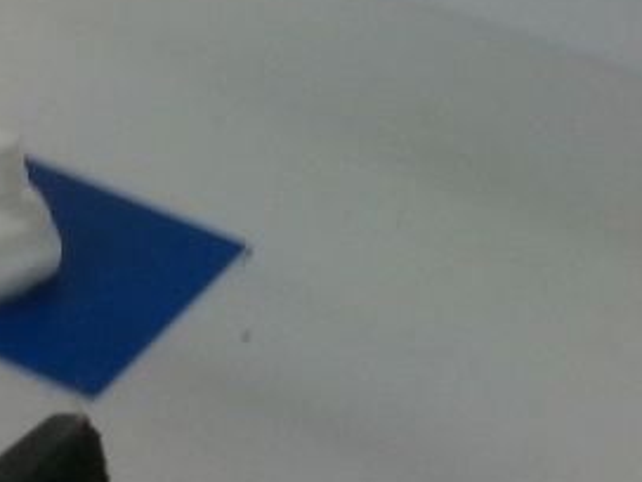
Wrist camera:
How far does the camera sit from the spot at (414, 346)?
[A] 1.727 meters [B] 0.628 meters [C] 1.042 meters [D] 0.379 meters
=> D
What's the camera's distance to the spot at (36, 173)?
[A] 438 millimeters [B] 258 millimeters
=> A
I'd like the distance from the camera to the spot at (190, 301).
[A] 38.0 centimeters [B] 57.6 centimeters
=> A
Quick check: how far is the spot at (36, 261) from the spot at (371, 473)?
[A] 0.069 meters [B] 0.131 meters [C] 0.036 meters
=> B
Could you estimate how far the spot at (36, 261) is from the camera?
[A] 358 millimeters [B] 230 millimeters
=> A
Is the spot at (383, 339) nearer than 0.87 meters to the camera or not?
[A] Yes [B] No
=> A
